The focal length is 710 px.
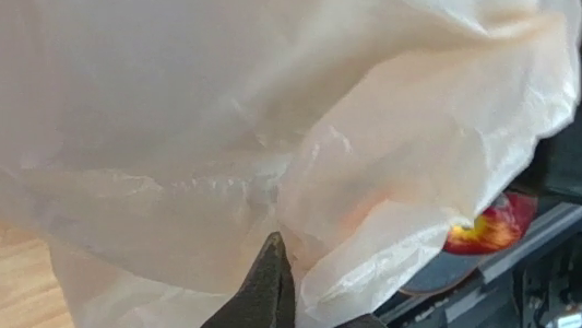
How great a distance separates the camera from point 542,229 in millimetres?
600

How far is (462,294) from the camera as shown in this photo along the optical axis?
20.49 inches

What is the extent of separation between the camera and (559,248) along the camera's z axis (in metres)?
0.62

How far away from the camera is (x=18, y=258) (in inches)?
10.75

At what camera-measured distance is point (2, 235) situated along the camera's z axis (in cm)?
26.8
